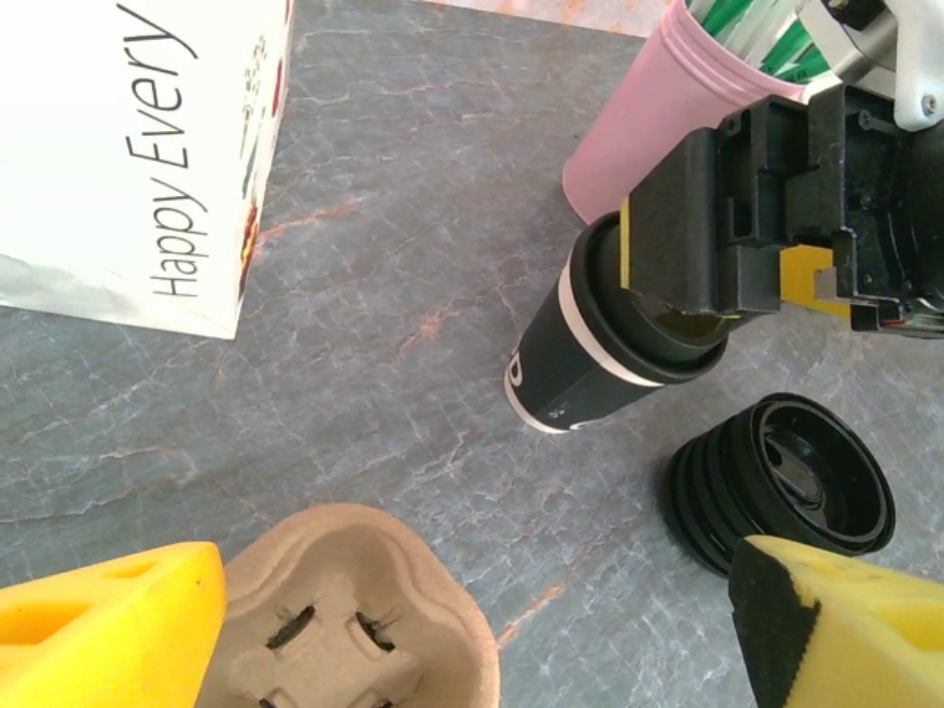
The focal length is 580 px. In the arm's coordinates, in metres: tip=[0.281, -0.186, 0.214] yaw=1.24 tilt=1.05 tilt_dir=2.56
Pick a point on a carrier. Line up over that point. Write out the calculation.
Carrier: at (347, 620)
Spot straight below the gripper: (313, 651)
Error right in the picture ≈ 0.012 m
Error up in the picture ≈ 0.011 m
Picture right, in the arm's axes = (cos(yaw), sin(yaw)) = (cos(1.24), sin(1.24)) = (0.325, 0.946)
Picture up, in the arm's axes = (-sin(yaw), cos(yaw)) = (-0.946, 0.325)
Move = error right · picture right + error up · picture up = 0.012 · (0.325, 0.946) + 0.011 · (-0.946, 0.325) = (-0.007, 0.015) m
New position = tip + move = (0.281, -0.186) + (-0.007, 0.015) = (0.274, -0.171) m
Distance to move = √((-0.007)² + 0.015²) = 0.017 m
Lined up before the move (within 0.02 m)? 0.017 < 0.02, so yes
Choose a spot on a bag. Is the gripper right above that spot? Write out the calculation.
Bag: at (118, 148)
Spot straight below the gripper: (313, 651)
Error right in the picture ≈ -0.100 m
Error up in the picture ≈ 0.146 m
Picture right, in the arm's axes = (cos(yaw), sin(yaw)) = (cos(1.24), sin(1.24)) = (0.325, 0.946)
Picture up, in the arm's axes = (-sin(yaw), cos(yaw)) = (-0.946, 0.325)
Move = error right · picture right + error up · picture up = -0.100 · (0.325, 0.946) + 0.146 · (-0.946, 0.325) = (-0.171, -0.047) m
New position = tip + move = (0.281, -0.186) + (-0.171, -0.047) = (0.110, -0.233) m
Distance to move = √((-0.171)² + (-0.047)²) = 0.177 m
Lined up (within 0.02 m)? 0.177 ≥ 0.02, so no
